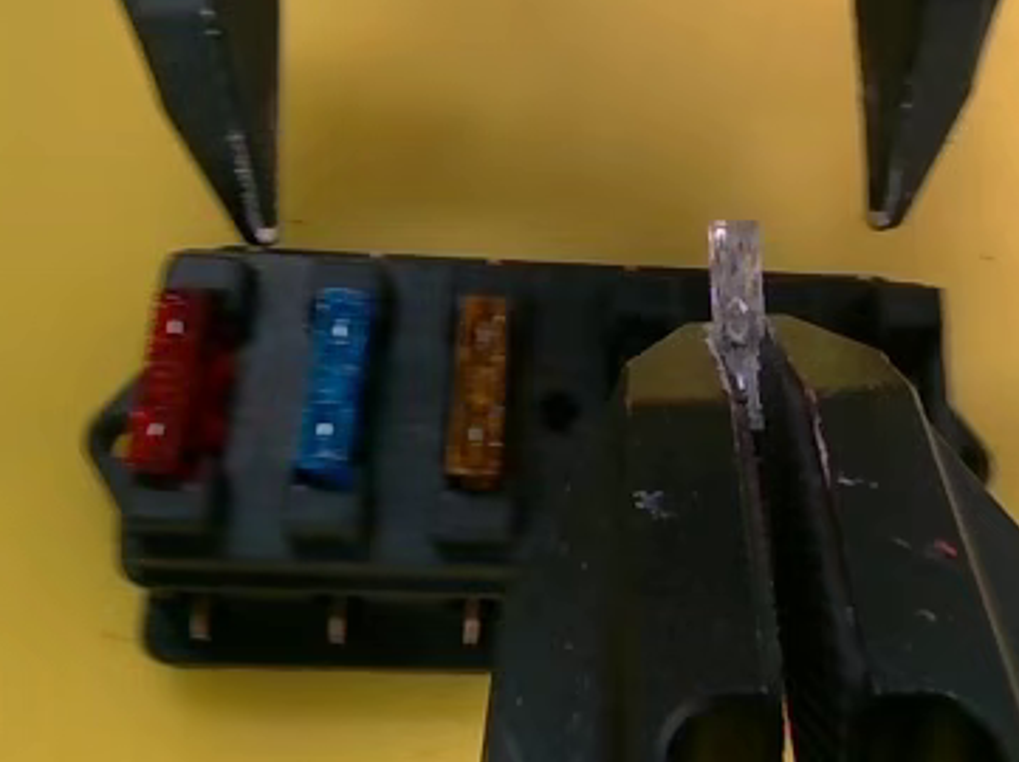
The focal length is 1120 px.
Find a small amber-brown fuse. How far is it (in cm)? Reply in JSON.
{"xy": [481, 342], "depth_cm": 12.9}
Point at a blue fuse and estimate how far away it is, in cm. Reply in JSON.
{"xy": [342, 309], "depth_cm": 12.9}
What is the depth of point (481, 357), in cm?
12.8
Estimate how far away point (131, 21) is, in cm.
10.9
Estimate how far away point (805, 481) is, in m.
0.07
